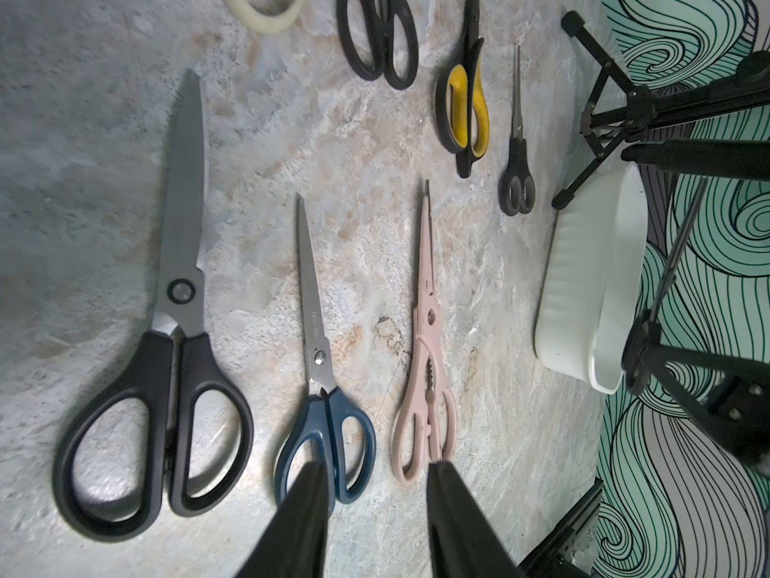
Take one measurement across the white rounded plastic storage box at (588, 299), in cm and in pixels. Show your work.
Real span ≈ 21.4 cm
Edges: (573, 376), (615, 170)
Span in the image = √((615 - 573)² + (376 - 170)²) = 210 px
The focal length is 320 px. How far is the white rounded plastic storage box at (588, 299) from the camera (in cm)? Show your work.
Depth = focal length · real span / span in the image = 320 · 21.4 / 210 = 32.6 cm
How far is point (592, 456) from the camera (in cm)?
62.0
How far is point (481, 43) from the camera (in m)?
0.243
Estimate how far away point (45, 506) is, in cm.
11.6
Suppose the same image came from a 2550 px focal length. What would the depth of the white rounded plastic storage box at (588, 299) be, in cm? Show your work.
Depth = focal length · real span / span in the image = 2550 · 21.4 / 210 = 259.9 cm
